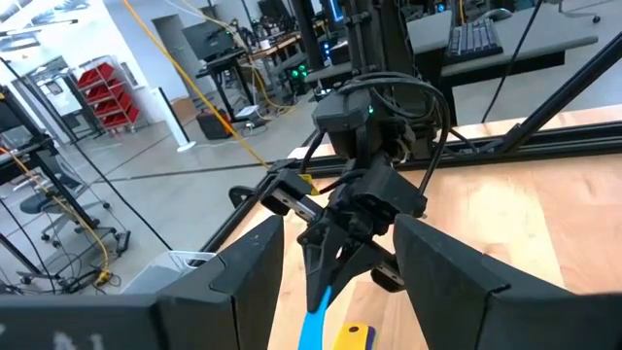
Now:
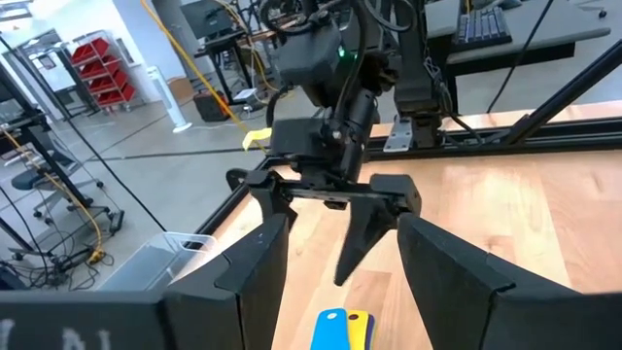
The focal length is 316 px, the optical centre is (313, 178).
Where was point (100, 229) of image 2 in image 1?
[107, 250]
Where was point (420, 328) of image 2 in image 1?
[420, 337]
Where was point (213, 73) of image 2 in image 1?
[215, 92]
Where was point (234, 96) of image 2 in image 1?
[236, 114]
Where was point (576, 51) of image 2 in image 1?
[566, 59]
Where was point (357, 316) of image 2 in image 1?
[357, 328]
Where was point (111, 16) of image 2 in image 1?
[116, 41]
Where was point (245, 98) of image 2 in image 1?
[247, 115]
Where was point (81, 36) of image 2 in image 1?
[87, 62]
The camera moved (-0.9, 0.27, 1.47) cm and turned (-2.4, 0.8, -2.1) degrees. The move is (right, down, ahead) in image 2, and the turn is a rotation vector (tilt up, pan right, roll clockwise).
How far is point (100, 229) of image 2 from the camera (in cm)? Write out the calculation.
Same point in image 1: (107, 250)
Lens distortion: small
Corrected for the turn = (107, 250) rotated by (2.4, -0.8, 2.1) degrees = (100, 229)
Shift in x = 100 - 100 = 0 px, too small to triangulate
Estimated depth ~ 259.6 cm
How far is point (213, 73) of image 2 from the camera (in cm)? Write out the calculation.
Same point in image 1: (215, 92)
Lens distortion: small
Corrected for the turn = (215, 92) rotated by (2.4, -0.8, 2.1) degrees = (212, 73)
Shift in x = 212 - 213 = -1 px, too small to triangulate
Estimated depth ~ 500.9 cm
